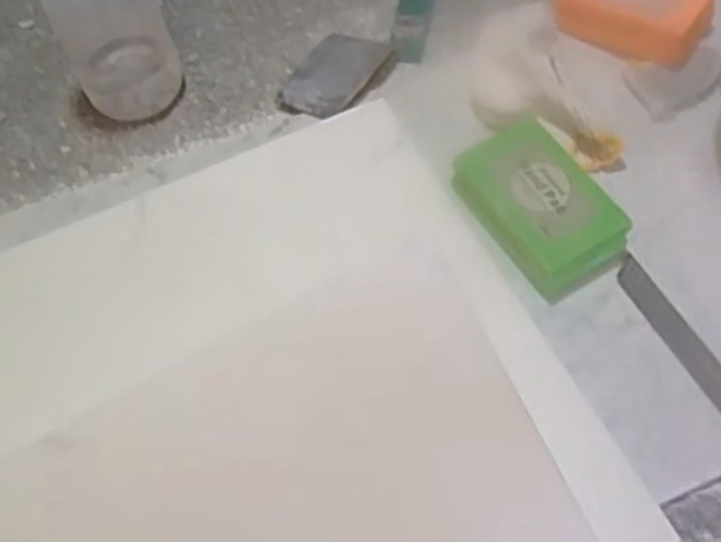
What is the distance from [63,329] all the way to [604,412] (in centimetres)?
28.4

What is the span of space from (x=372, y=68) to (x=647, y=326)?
0.797 ft

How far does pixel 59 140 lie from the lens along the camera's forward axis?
0.576m

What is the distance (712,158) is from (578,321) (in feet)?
0.477

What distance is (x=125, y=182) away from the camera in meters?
0.545

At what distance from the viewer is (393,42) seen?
59.4 cm

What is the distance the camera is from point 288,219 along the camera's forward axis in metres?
0.496

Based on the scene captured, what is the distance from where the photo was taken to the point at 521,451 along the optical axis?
0.386 metres

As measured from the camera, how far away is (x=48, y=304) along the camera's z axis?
0.476 m

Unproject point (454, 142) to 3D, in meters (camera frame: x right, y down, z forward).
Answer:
(0.059, -0.081, 0.533)

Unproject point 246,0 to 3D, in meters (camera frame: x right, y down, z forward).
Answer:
(-0.085, -0.202, 0.632)

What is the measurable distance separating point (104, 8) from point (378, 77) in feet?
0.588

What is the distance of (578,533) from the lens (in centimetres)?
38.5

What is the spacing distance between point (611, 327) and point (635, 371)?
0.026 m

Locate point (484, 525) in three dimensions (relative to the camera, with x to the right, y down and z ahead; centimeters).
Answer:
(5.4, 10.8, 38.4)

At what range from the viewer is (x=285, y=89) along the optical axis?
0.572 m

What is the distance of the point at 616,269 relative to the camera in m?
0.489

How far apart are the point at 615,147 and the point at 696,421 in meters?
0.164
